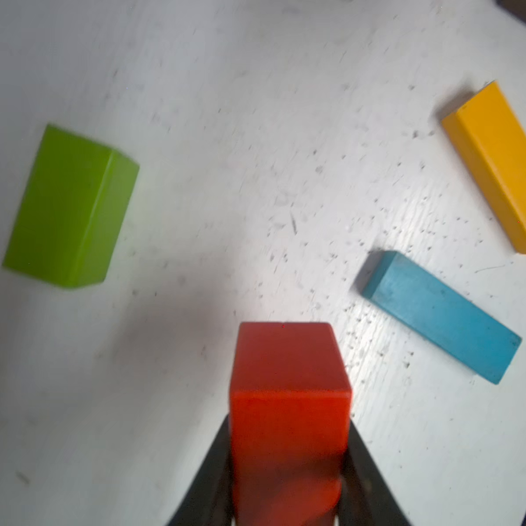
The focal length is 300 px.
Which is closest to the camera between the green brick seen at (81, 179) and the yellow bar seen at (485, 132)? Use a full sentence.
Of the two, the green brick seen at (81, 179) and the yellow bar seen at (485, 132), the one nearest the camera is the green brick.

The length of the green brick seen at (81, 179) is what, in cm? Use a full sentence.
Lengthwise, the green brick seen at (81, 179) comes in at around 5.9 cm.

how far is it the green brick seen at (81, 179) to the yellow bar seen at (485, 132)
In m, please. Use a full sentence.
A string stretched from the green brick seen at (81, 179) to the yellow bar seen at (485, 132) would measure 0.201 m.

